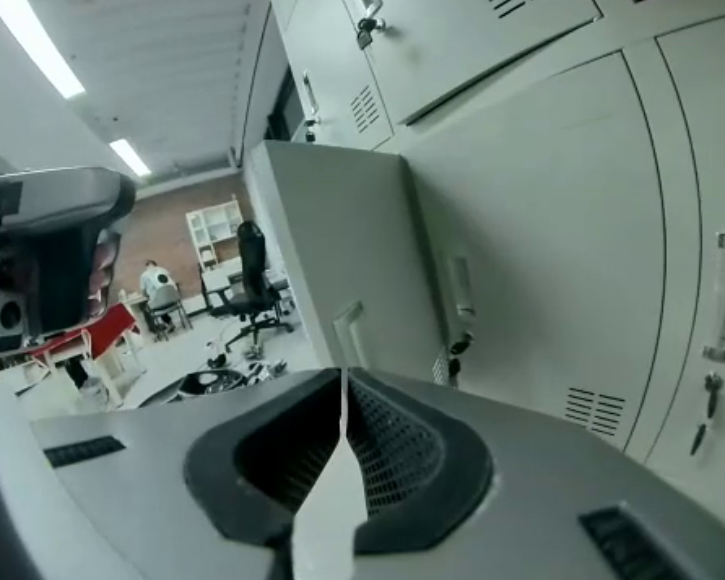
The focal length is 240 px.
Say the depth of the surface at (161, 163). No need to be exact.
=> 307 centimeters
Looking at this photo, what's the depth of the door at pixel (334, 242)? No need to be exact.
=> 20 centimeters
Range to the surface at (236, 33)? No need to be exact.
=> 132 centimeters
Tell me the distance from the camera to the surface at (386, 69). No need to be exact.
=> 25 centimeters
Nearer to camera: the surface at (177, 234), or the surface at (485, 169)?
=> the surface at (485, 169)
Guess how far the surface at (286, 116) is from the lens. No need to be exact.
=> 246 centimeters
